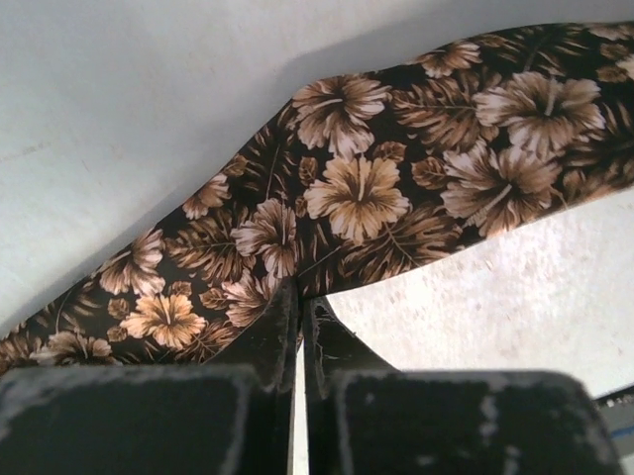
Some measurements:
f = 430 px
What's the distance from my viewpoint to point (459, 307)?
0.224 meters

How far is point (206, 37) from point (449, 156)?
0.078 meters

For this image, determine the depth of point (449, 156).
0.121 meters

Of the two, point (206, 37) and point (408, 395), which one is farther back?
point (206, 37)

What distance separates point (147, 266) from the camera?
0.150 meters

Point (581, 73) vs point (577, 433), which is nearer the lens?
point (577, 433)

What is the Euclidean distance between point (459, 307) and point (147, 266)?
0.156 meters

